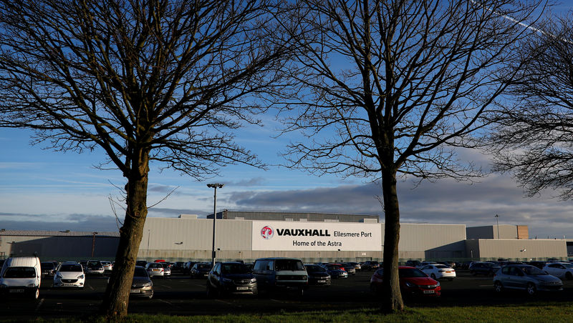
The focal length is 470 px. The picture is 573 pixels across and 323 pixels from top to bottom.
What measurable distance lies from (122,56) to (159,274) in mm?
37085

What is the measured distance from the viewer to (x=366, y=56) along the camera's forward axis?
558 inches

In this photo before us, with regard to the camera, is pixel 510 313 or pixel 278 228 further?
pixel 278 228

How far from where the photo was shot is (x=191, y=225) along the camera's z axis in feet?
232

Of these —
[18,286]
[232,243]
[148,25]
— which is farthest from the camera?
[232,243]

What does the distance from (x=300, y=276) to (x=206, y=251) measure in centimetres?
5071

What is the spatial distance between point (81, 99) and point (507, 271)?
23486mm

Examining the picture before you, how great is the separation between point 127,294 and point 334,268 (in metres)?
41.1

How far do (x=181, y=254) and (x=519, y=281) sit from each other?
53.2 metres

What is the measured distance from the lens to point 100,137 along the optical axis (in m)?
11.2

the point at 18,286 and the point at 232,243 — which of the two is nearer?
the point at 18,286

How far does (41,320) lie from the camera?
1088 centimetres

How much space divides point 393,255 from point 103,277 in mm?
37727

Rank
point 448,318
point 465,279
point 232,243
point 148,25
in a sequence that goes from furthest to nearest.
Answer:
point 232,243, point 465,279, point 448,318, point 148,25

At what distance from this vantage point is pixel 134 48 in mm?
10062

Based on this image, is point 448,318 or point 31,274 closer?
point 448,318

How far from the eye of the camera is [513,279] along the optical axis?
80.8 feet

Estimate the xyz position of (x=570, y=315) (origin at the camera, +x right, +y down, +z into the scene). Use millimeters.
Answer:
(8292, 4506, 13742)

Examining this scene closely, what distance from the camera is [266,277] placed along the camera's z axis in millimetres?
22734

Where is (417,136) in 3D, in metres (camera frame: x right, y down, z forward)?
(3.84, -0.74, 13.75)

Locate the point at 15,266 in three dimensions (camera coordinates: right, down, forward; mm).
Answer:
(-12698, 4949, 22047)

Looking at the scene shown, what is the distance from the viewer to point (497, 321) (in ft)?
41.1

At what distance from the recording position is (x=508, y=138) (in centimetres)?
1870
